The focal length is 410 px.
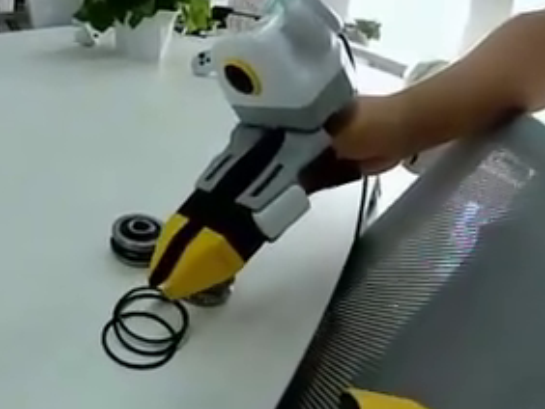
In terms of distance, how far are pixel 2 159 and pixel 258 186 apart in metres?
0.289

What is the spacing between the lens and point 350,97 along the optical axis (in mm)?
248

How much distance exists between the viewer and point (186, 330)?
0.238 meters

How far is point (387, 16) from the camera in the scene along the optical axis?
5110 millimetres

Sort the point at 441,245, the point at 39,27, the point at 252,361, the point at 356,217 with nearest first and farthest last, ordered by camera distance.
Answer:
the point at 252,361 → the point at 441,245 → the point at 356,217 → the point at 39,27

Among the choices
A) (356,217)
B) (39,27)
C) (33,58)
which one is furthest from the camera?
(39,27)

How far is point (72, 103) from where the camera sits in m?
0.533

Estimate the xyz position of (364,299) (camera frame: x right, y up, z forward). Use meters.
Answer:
(0.078, -0.077, 0.325)

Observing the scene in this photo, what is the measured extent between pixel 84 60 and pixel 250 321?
76.8 centimetres

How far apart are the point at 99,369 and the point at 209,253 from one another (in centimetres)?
8.9

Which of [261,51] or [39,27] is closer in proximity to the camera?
[261,51]

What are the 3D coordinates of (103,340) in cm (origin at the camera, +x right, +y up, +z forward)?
(-9.4, -7.9, 20.9)

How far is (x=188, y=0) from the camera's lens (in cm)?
84.5

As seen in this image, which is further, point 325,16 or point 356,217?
point 356,217

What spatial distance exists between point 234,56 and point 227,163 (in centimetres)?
7.6

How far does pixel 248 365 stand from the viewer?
22.9 centimetres

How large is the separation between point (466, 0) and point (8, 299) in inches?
239.49

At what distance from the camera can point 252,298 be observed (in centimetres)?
28.2

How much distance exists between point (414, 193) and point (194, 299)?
9.22 inches

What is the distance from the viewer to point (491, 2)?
4589 millimetres

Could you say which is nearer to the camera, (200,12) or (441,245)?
(441,245)

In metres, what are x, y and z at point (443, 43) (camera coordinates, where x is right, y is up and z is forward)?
(2.462, 2.159, 4.989)

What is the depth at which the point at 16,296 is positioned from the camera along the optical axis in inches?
8.44
